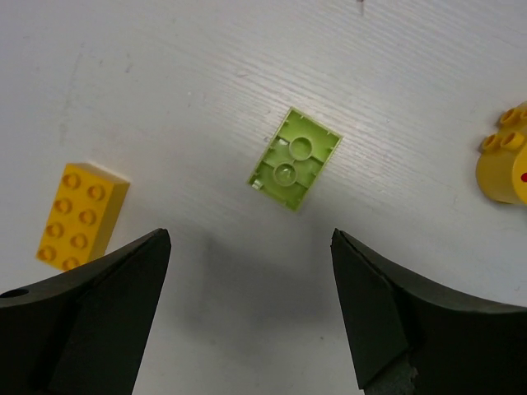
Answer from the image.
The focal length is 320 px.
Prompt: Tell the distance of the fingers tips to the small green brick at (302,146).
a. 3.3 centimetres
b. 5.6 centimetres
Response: b

